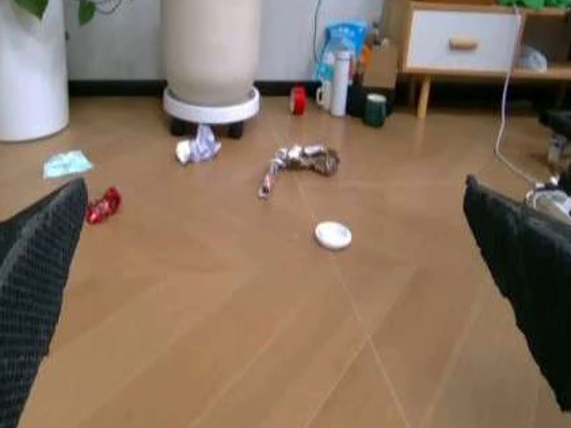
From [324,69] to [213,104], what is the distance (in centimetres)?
65.3

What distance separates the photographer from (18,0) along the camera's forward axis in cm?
130.1

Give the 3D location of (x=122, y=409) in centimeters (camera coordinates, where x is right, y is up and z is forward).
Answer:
(-27.4, -24.7, 71.5)

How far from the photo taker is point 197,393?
762 mm

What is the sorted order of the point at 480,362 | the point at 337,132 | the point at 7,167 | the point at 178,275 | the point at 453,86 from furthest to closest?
the point at 453,86
the point at 337,132
the point at 7,167
the point at 178,275
the point at 480,362

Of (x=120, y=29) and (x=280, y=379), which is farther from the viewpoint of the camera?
(x=120, y=29)

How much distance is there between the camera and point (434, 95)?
93.92 inches

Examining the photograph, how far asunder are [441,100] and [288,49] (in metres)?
0.824

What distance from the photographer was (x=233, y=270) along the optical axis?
3.446ft

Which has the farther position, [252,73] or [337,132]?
[337,132]

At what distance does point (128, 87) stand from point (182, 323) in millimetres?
1418

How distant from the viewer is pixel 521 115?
223.4cm

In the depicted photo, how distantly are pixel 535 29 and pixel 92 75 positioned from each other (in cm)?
219.8

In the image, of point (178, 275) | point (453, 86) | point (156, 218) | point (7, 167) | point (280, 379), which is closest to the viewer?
point (280, 379)

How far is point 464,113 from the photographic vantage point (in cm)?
219.9

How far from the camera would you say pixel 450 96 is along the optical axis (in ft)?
7.848

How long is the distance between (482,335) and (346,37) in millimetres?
1356

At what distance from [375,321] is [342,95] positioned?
3.823ft

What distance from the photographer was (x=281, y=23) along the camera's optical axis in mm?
2098

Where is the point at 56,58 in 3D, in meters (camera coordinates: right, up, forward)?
(-0.869, 0.442, 1.537)

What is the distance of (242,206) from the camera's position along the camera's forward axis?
50.78 inches

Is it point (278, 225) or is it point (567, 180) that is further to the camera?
point (567, 180)

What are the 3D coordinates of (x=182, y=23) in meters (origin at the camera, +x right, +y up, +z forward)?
(-0.374, 0.519, 1.525)
